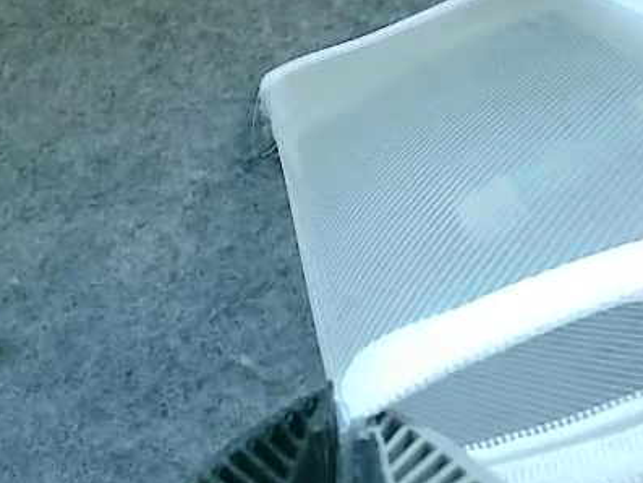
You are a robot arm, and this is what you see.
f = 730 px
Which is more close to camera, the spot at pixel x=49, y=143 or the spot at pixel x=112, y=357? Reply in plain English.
The nearer one is the spot at pixel x=112, y=357.
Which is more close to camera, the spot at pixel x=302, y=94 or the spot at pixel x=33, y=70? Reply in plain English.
The nearer one is the spot at pixel x=302, y=94.
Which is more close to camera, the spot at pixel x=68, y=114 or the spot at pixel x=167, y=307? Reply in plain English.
The nearer one is the spot at pixel x=167, y=307.
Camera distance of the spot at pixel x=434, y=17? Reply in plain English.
About 0.280 meters.
